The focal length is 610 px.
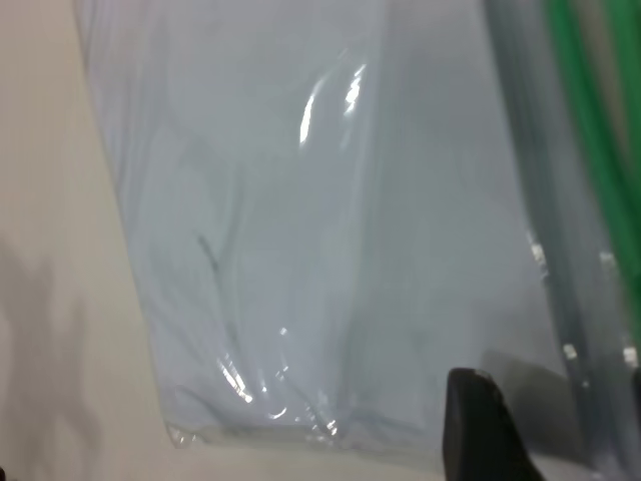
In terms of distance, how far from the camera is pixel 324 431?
0.721 feet

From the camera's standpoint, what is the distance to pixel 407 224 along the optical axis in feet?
0.577

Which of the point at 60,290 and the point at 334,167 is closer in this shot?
the point at 334,167

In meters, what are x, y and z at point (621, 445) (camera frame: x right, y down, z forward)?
(0.068, 0.045, 0.137)

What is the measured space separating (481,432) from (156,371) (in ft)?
0.765

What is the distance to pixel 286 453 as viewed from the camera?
9.39 inches

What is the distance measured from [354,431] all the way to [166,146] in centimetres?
14.1

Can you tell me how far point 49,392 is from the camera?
0.416 meters

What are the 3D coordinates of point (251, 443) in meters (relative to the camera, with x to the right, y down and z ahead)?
(-0.026, 0.082, 0.254)

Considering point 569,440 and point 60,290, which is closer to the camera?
point 569,440

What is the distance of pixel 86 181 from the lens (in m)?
0.323

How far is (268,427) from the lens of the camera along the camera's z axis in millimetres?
243

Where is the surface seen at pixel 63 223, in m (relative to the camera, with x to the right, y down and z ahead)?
(-0.145, -0.012, 0.353)

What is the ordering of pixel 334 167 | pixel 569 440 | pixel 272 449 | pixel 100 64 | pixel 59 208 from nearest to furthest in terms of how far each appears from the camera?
pixel 569 440 < pixel 334 167 < pixel 272 449 < pixel 100 64 < pixel 59 208

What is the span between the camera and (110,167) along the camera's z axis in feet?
0.986

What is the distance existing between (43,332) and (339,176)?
29.4 cm

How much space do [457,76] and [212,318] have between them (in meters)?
0.148

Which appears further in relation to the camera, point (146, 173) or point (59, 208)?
point (59, 208)

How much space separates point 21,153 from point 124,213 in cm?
12.8

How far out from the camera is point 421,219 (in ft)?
0.564

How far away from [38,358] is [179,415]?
0.586 ft

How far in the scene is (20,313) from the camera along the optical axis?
1.418 feet

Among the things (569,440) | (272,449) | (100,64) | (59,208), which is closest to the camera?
(569,440)
